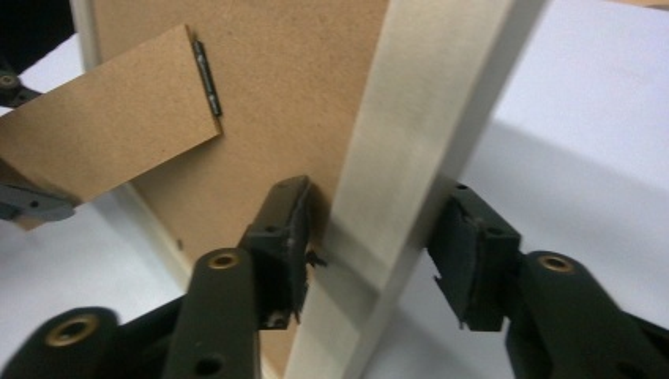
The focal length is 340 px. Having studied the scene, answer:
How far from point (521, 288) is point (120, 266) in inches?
9.98

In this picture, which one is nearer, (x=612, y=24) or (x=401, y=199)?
(x=401, y=199)

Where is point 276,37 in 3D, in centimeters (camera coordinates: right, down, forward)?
(-1.8, -4.7, 10.7)

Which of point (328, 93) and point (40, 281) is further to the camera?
point (40, 281)

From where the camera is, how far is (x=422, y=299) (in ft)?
0.583

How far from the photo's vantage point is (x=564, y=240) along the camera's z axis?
17.4cm

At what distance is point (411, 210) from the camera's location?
0.079 metres

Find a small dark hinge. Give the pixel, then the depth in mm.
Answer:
(207, 78), 160 mm

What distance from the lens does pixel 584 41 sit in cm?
23.2

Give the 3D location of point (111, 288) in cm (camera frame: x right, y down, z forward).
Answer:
(-15.0, 6.7, 22.9)

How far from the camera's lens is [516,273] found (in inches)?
2.78

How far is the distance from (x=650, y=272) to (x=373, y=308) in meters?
0.141

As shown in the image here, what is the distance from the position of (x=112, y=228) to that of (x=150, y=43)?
0.159 m

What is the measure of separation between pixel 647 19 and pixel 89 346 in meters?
0.333

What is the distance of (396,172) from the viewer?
80 mm

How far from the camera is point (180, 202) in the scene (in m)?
0.206

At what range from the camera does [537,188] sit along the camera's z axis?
0.627ft

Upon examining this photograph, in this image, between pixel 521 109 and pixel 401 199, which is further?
pixel 521 109
